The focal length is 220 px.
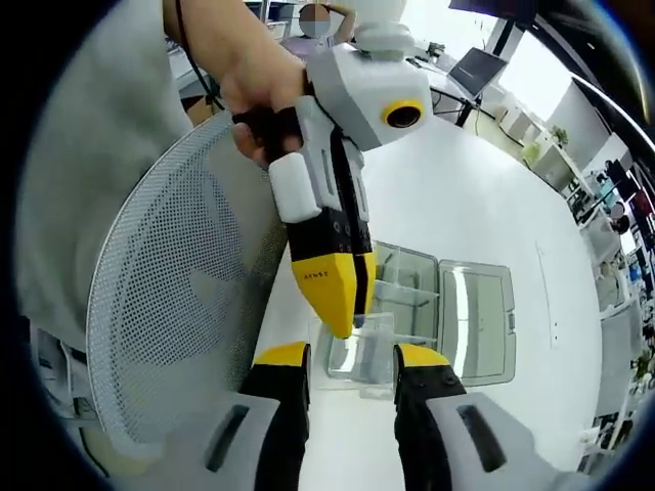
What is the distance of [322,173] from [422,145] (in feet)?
1.62

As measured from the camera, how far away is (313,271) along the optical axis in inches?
3.99

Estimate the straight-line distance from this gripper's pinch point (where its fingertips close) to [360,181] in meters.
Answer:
0.11

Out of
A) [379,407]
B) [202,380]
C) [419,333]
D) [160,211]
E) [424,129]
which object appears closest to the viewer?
[160,211]

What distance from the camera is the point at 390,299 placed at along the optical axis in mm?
272

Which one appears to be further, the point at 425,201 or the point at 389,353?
the point at 425,201

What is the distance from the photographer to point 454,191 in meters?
0.42

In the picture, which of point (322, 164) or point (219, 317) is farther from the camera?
point (219, 317)

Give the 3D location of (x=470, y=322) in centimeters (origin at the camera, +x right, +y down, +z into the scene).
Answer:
(16.1, 9.3, 23.1)

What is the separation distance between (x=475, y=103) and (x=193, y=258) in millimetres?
935

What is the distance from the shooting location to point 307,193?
3.69 inches

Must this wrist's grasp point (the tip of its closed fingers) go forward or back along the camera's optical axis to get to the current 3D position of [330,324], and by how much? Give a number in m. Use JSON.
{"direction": "back", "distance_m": 0.019}

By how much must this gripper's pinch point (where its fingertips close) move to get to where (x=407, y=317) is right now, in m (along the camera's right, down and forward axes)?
(0.073, 0.035, 0.140)

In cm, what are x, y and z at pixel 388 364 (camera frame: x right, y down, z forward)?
(2.7, 7.0, 11.6)

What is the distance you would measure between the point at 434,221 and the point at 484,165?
1.250 ft

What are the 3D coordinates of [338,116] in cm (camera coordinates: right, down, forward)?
(-0.3, -7.8, 10.9)

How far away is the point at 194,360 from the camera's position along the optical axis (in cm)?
17.0

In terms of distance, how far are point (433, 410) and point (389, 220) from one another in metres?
0.31

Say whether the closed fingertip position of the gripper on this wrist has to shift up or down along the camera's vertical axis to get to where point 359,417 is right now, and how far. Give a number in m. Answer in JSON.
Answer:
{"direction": "down", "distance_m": 0.144}

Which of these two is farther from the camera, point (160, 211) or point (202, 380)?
point (202, 380)

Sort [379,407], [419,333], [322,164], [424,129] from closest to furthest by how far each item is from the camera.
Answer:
[322,164]
[379,407]
[419,333]
[424,129]

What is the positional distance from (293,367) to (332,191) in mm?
84

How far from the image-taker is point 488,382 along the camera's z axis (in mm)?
180

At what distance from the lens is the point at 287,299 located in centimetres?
25.5

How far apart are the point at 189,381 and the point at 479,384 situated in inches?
12.86

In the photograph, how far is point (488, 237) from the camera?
373 millimetres

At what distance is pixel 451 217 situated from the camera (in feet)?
1.23
